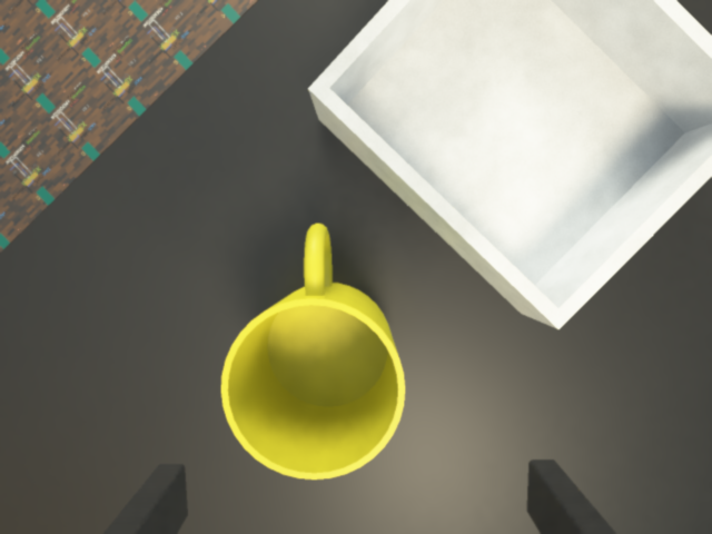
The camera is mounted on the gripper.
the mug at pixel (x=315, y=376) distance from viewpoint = 265 mm
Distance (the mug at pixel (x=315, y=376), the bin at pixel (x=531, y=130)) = 214 mm
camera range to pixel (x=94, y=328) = 270 mm
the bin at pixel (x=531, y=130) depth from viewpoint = 255 mm
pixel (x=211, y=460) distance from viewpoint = 273 mm
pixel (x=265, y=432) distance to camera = 206 mm
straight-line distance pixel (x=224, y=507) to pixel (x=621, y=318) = 299 mm
